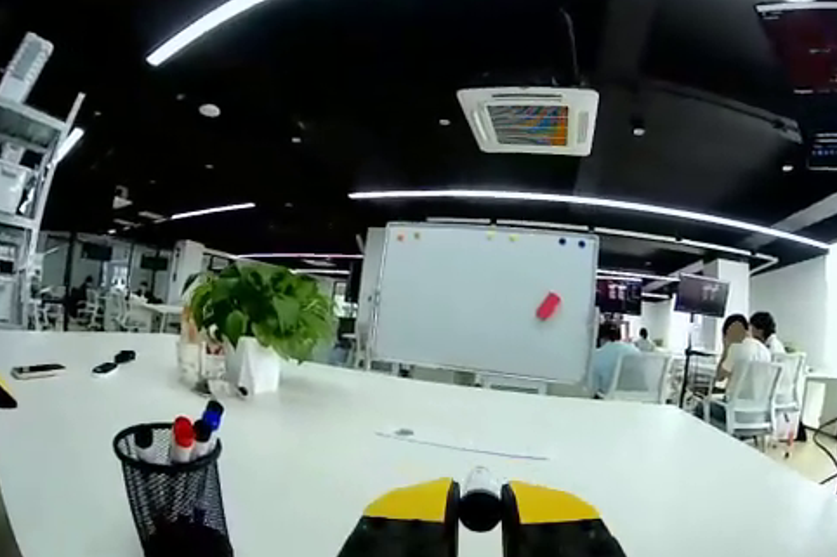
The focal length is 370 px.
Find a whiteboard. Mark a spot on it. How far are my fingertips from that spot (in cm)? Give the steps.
Where the fingertips would meet: at (496, 467), depth ≈ 12.8 cm
Whiteboard: at (464, 288), depth ≈ 146.9 cm
Ahead = object depth - fingertip depth = 146.9 - 12.8 = 134.1 cm
Right of the fingertips ≈ -1.8 cm
Down from the fingertips ≈ -17.3 cm
Straight-line distance = √(ahead² + right² + down²) = √(134.1² + (-1.8)² + (-17.3)²) = 135.2 cm
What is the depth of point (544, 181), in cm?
385.6
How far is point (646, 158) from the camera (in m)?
2.991
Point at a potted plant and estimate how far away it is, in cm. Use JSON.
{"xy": [268, 311], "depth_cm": 67.7}
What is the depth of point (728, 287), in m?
2.882
